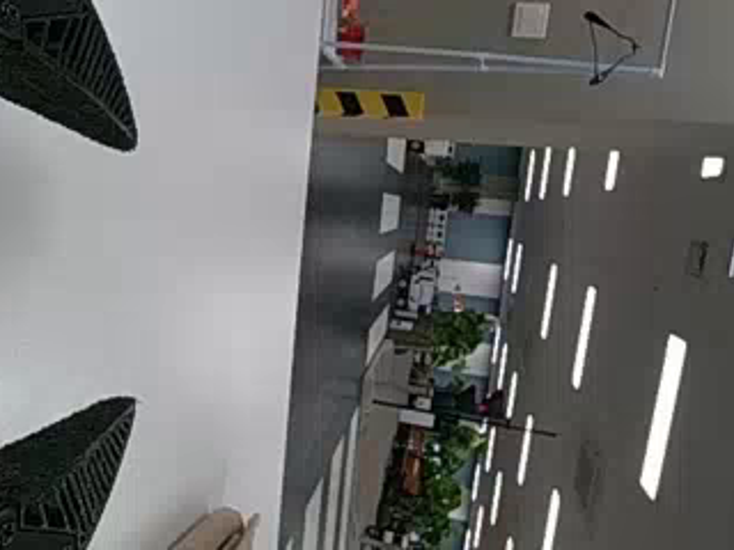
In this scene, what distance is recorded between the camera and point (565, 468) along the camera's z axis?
637.1 centimetres

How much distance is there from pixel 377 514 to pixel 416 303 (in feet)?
14.07

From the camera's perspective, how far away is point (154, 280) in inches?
12.41

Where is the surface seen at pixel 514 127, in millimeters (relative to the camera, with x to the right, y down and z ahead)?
(632, -637, 2174)

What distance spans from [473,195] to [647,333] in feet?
24.03

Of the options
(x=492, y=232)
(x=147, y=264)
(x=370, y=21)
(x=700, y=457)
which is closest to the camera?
(x=147, y=264)

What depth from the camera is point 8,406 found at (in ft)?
0.70

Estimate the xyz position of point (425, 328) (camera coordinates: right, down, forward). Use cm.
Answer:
(107.4, 100.5, 938.7)

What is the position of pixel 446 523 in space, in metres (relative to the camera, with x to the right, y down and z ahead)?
(1.607, 5.105, 10.287)

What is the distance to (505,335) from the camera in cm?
1071.5

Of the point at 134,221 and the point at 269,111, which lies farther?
the point at 269,111

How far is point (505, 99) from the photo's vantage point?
6.378 feet

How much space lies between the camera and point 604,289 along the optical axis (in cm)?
576.0

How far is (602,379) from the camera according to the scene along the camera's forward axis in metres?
5.47

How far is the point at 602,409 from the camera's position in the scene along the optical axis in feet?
17.40

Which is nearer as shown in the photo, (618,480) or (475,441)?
(618,480)

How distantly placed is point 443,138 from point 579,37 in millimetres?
852

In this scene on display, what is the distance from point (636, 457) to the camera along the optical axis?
14.056 ft

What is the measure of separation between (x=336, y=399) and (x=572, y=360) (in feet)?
10.84

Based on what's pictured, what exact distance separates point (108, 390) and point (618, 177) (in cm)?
634.2

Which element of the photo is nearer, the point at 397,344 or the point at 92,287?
the point at 92,287

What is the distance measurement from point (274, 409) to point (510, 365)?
10.49m

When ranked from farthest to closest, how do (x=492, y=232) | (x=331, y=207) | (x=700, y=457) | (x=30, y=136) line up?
(x=492, y=232) > (x=331, y=207) > (x=700, y=457) > (x=30, y=136)
